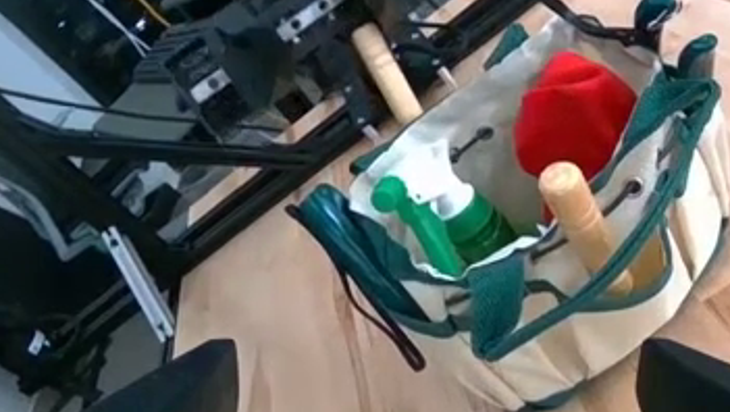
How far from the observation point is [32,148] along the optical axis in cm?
76.4

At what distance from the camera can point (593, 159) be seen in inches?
12.48

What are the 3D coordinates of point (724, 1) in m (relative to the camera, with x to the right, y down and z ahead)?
(0.294, -0.167, 0.546)

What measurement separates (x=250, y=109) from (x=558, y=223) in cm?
21.2

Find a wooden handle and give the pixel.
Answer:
(583, 215)

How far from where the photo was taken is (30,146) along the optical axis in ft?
2.507

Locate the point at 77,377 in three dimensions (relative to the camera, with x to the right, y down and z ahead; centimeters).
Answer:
(-38.2, 23.0, 89.3)

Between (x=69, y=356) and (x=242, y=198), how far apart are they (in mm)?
322

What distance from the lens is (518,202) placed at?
1.429 feet

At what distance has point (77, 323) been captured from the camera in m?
0.934

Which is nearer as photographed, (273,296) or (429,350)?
(429,350)

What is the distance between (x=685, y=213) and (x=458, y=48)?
19.73 inches

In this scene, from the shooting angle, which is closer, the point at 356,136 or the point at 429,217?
the point at 429,217

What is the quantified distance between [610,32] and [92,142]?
0.621 metres

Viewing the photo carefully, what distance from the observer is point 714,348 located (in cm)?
34.7

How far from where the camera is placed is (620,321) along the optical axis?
32.5cm

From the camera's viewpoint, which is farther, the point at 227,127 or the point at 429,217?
the point at 227,127

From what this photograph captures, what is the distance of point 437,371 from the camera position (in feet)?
1.530
